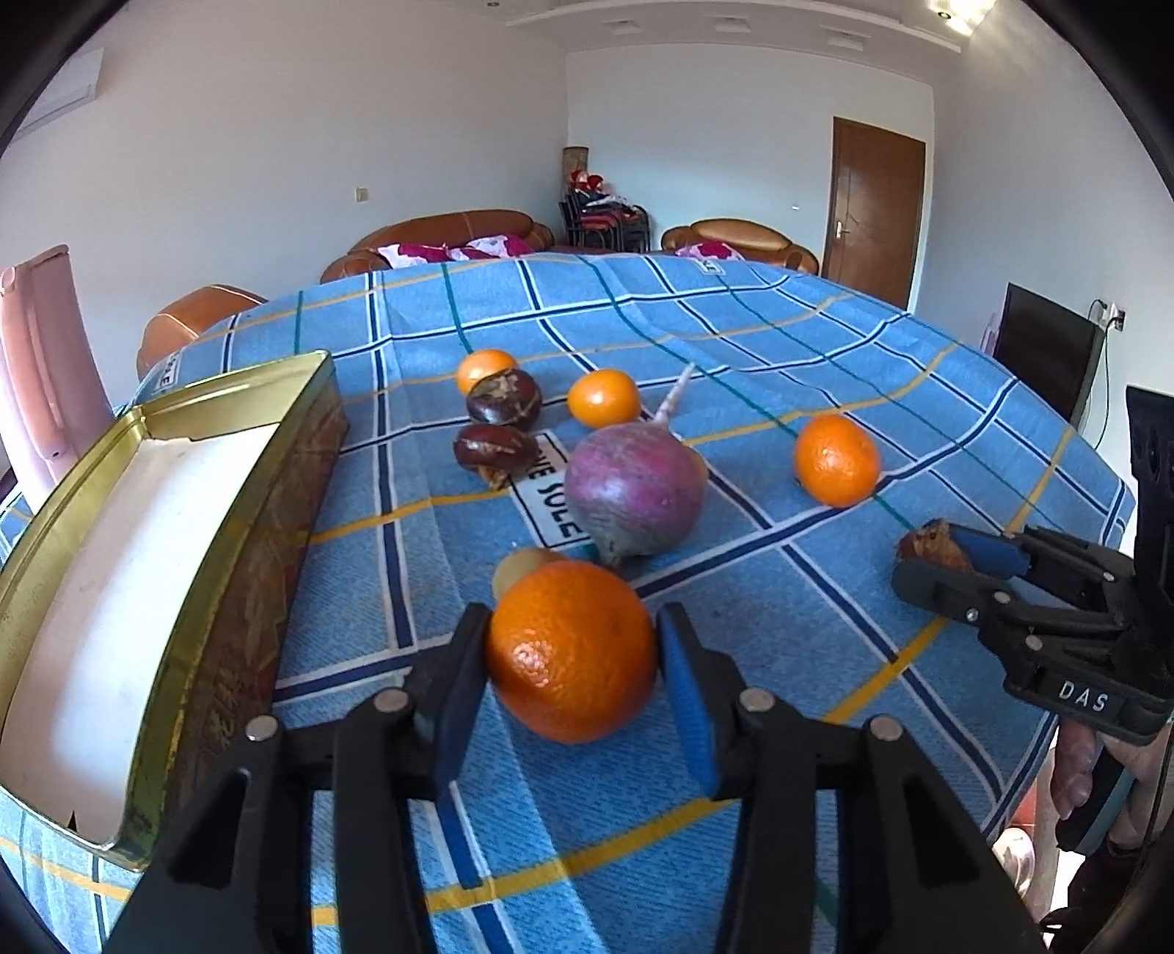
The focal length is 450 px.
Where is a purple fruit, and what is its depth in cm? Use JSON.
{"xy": [633, 481], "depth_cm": 14.6}
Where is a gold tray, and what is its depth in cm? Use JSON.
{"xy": [221, 647], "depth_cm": 9.7}
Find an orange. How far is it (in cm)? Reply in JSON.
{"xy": [572, 641], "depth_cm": 9.6}
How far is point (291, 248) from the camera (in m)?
1.874
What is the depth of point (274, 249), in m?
1.781
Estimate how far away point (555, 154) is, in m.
3.385
